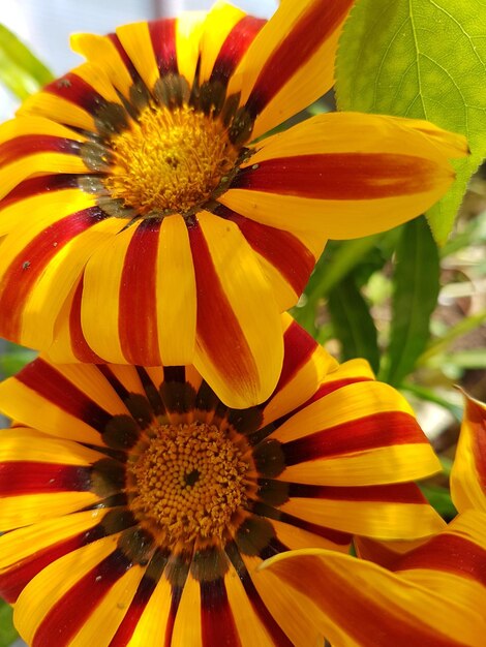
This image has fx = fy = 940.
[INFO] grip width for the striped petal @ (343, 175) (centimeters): 1.7
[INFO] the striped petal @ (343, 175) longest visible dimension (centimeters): 3.4
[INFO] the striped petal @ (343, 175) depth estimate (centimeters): 12.8
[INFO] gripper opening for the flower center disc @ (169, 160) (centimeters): 2.0
